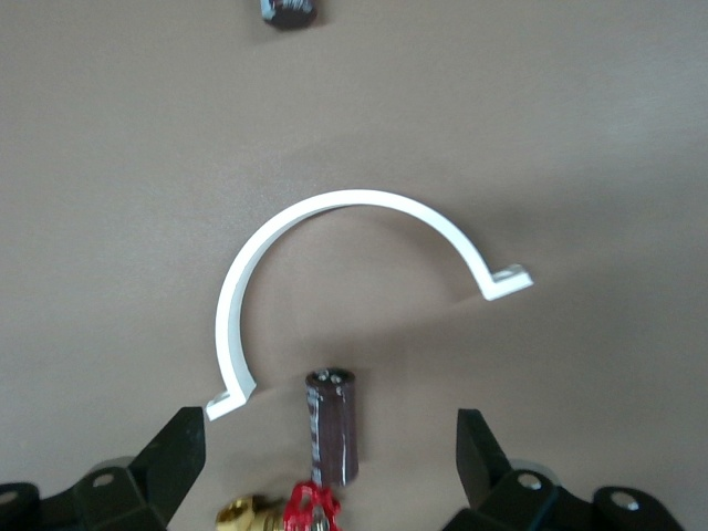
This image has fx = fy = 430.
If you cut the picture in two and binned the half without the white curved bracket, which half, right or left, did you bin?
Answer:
left
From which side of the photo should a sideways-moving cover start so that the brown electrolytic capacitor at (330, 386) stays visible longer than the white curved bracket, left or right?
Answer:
right
